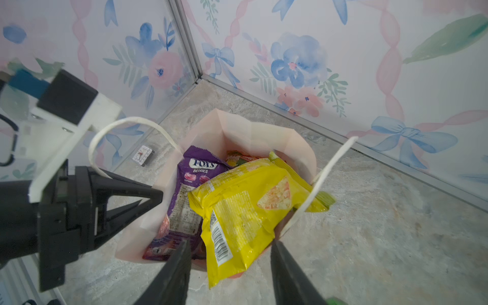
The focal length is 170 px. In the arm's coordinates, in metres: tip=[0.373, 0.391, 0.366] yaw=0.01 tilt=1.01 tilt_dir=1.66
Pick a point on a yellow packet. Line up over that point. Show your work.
Yellow packet: pixel (245, 211)
Going straight down, the gripper lands at: (238, 254)
Error right in the image: about 0.007 m
Error up in the image: about 0.036 m
Image right, in the arm's axes = (cos(yaw), sin(yaw)) = (cos(0.01), sin(0.01)) = (1.000, 0.010)
Image up, in the arm's axes = (-sin(yaw), cos(yaw)) = (-0.010, 1.000)
Move = error right * image right + error up * image up = 0.007 * (1.000, 0.010) + 0.036 * (-0.010, 1.000) = (0.007, 0.036) m
New position = tip + move = (0.373, 0.391) + (0.007, 0.036) = (0.380, 0.427) m
Distance to move = sqrt(0.007^2 + 0.036^2) = 0.037 m
Lined up already (within 0.02 m)? 0.037 >= 0.02, so no
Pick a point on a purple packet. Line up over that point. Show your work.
Purple packet: pixel (188, 187)
Going straight down, the gripper lands at: (238, 254)
Error right in the image: about -0.073 m
Error up in the image: about 0.080 m
Image right, in the arm's axes = (cos(yaw), sin(yaw)) = (cos(0.01), sin(0.01)) = (1.000, 0.010)
Image up, in the arm's axes = (-sin(yaw), cos(yaw)) = (-0.010, 1.000)
Move = error right * image right + error up * image up = -0.073 * (1.000, 0.010) + 0.080 * (-0.010, 1.000) = (-0.074, 0.079) m
New position = tip + move = (0.373, 0.391) + (-0.074, 0.079) = (0.299, 0.470) m
Distance to move = sqrt((-0.074)^2 + 0.079^2) = 0.108 m
Lined up already (within 0.02 m)? 0.108 >= 0.02, so no
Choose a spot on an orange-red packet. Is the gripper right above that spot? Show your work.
Orange-red packet: pixel (239, 157)
Going straight down, the gripper lands at: (238, 254)
Error right in the image: about -0.002 m
Error up in the image: about 0.150 m
Image right, in the arm's axes = (cos(yaw), sin(yaw)) = (cos(0.01), sin(0.01)) = (1.000, 0.010)
Image up, in the arm's axes = (-sin(yaw), cos(yaw)) = (-0.010, 1.000)
Move = error right * image right + error up * image up = -0.002 * (1.000, 0.010) + 0.150 * (-0.010, 1.000) = (-0.004, 0.150) m
New position = tip + move = (0.373, 0.391) + (-0.004, 0.150) = (0.369, 0.541) m
Distance to move = sqrt((-0.004)^2 + 0.150^2) = 0.150 m
Lined up (within 0.02 m)? 0.150 >= 0.02, so no
